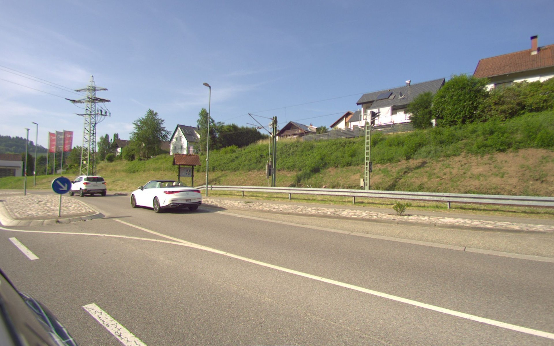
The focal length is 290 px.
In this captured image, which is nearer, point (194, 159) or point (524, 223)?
point (524, 223)

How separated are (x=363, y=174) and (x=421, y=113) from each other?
353 inches

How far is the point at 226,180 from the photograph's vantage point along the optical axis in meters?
41.1

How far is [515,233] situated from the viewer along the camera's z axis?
291 inches

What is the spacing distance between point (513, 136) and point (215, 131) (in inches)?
2058

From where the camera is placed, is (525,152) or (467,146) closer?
(525,152)

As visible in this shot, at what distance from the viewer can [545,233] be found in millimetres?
7290

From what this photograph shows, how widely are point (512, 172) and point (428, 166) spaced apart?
222 inches

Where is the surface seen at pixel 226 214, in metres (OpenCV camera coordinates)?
(-1.78, 1.61, 11.12)

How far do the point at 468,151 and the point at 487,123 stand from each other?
432 cm

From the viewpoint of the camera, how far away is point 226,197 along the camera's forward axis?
19.7 m

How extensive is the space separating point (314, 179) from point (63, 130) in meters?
40.4

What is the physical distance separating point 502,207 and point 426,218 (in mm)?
4799

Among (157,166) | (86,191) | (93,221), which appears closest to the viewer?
(93,221)

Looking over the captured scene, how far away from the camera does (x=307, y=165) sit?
3374 centimetres

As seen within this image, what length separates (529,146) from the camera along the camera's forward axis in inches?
808

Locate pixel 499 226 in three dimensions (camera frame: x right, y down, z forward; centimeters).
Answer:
(612, 143, 778)

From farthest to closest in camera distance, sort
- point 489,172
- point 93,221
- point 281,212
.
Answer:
point 489,172 > point 281,212 > point 93,221

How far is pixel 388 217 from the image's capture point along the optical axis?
369 inches

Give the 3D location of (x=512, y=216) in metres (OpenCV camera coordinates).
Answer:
(8.13, 1.47, 9.75)

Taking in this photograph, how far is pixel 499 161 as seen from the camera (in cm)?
2055

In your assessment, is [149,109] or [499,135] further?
[149,109]

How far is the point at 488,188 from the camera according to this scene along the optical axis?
19156mm
